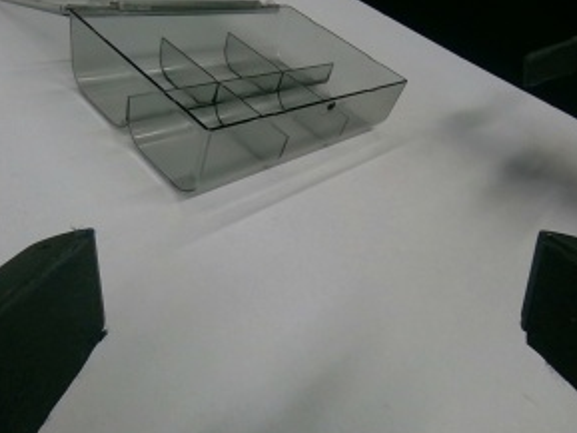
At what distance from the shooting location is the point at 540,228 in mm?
313

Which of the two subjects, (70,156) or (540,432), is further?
(70,156)

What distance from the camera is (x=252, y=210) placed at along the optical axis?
0.761 ft

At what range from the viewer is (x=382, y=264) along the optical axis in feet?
0.770

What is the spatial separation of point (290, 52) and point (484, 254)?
0.727 ft

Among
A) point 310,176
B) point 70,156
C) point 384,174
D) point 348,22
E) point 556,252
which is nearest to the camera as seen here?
point 556,252

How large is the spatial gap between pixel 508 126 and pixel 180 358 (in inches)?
15.81

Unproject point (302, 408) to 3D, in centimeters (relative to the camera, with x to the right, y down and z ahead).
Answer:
(0.5, 7.2, 16.4)

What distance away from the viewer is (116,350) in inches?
6.16

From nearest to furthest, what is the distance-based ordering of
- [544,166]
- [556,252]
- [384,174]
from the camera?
[556,252] < [384,174] < [544,166]

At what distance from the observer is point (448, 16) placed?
617 millimetres

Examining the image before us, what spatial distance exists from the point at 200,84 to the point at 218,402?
17.8cm

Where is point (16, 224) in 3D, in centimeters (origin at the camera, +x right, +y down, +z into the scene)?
(-11.5, 0.3, 17.9)

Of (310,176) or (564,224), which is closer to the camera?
(310,176)

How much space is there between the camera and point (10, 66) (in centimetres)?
25.4

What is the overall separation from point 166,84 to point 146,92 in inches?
3.50

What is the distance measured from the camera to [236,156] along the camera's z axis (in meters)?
0.223

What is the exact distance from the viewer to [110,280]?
0.576 feet

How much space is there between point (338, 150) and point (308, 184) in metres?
0.052

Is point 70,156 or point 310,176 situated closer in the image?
point 70,156

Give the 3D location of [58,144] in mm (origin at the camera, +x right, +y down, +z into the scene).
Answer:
(-119, -37, 220)

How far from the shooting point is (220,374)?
16.3 centimetres

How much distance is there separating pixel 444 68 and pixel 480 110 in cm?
8.9
